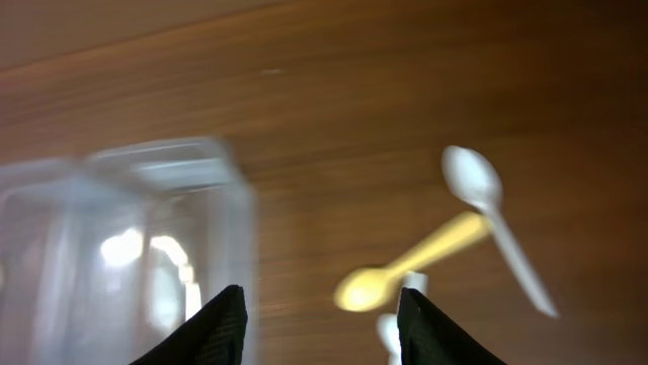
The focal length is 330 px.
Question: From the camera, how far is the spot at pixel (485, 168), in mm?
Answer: Approx. 330 millimetres

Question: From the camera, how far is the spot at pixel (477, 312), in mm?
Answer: Approx. 294 millimetres

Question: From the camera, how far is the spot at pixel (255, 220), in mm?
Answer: Approx. 347 millimetres

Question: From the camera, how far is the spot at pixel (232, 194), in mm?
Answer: Approx. 358 millimetres

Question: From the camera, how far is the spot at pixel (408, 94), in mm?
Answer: Approx. 369 millimetres

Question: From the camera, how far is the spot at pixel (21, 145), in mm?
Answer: Approx. 417 millimetres

